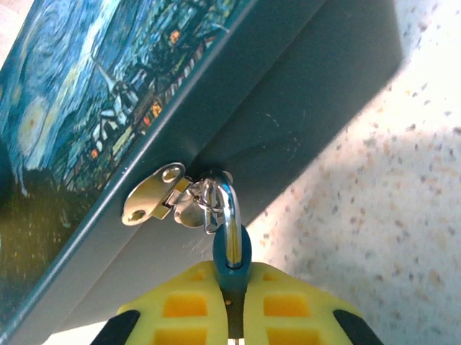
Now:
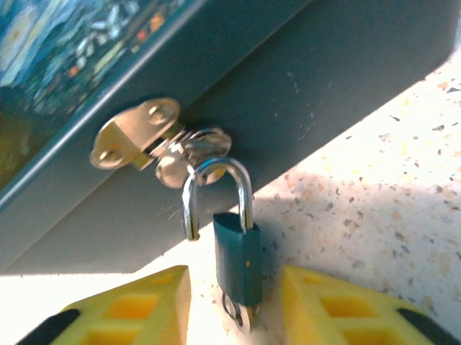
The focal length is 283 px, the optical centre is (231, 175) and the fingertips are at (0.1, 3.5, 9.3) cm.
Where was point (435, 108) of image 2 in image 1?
[405, 111]
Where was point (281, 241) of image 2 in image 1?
[299, 247]
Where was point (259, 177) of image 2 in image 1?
[262, 198]
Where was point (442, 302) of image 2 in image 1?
[446, 273]
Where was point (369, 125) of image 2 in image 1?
[354, 134]
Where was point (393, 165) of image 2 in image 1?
[381, 165]
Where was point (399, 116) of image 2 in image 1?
[377, 122]
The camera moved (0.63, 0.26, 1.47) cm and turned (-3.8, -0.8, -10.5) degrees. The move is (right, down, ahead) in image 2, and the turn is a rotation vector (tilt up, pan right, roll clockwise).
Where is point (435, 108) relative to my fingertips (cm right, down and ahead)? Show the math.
In image 1: (405, 111)
Lens distortion: small
Corrected for the turn = (405, 111) rotated by (3.8, 0.8, 10.5) degrees = (424, 125)
Parallax in y = 125 − 108 = 17 px
Pixels from centre = 125 − 175 = -50 px
Depth = (focal length × move down − pixels from centre × move ahead) / parallax = (283 × 0.26 − (-50) × 1.47) / 17 = (73.58 − (-73.5)) / 17 = 147.08 / 17 = 8.7 cm
Right of the camera = (x − centre x) × depth / focal length = (435 − 231) × 8.7 / 283 = 6.3 cm
Down from the camera = (y − centre y) × depth / focal length = (108 − 175) × 8.7 / 283 = -2.1 cm
Offset = (right, down, depth) − fingertips = (6.3, -2.1, 8.7) − (0.1, 3.5, 9.3) = (6.2, -5.6, -0.6) cm
Is that point where the fingertips would close? no
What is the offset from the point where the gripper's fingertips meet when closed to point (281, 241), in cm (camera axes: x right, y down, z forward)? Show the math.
In image 1: (299, 247)
Lens distortion: small
Corrected for the turn = (299, 247) rotated by (3.8, 0.8, 10.5) degrees = (290, 239)
Parallax in x = 290 − 281 = 9 px, too small to triangulate
Depth ≈ 10.3 cm
Right of the camera = (x − centre x) × depth / focal length = (281 − 231) × 10.3 / 283 = 1.8 cm
Down from the camera = (y − centre y) × depth / focal length = (241 − 175) × 10.3 / 283 = 2.4 cm
Offset = (right, down, depth) − fingertips = (1.8, 2.4, 10.3) − (0.1, 3.5, 9.3) = (1.7, -1.1, 1.0) cm
Is that point where the fingertips would close? maybe
